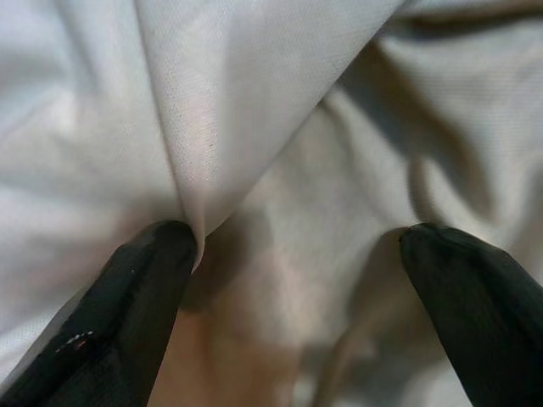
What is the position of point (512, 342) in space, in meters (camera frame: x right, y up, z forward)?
(0.043, -0.025, 0.062)

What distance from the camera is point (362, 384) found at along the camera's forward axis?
0.115 m

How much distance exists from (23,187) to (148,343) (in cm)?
5.9

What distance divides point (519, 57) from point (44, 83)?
11.5 cm

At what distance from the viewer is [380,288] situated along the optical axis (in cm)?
11.2

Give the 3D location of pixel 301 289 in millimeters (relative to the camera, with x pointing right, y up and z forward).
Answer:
(9, -28, 114)

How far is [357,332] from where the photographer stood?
11.6 centimetres

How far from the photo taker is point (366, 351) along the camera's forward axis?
11.5cm

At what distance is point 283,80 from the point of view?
0.260 feet

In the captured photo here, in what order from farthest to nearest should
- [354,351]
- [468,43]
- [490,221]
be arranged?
[354,351] > [490,221] > [468,43]

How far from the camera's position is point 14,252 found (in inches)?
3.70

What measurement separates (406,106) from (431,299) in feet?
0.165

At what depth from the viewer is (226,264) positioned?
11.5 cm

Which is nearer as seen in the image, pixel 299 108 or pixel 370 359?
pixel 299 108

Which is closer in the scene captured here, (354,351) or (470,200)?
(470,200)

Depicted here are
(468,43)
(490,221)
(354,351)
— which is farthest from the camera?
(354,351)

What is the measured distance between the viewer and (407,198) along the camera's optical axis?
0.100 metres

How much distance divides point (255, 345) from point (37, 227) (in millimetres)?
78

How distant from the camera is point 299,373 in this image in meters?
0.119

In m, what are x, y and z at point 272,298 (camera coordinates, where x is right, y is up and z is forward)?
(-0.001, -0.032, 0.116)

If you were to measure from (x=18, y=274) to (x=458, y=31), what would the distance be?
0.128 meters

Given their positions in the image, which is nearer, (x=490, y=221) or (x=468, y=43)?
(x=468, y=43)

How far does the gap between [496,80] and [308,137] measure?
0.154 feet
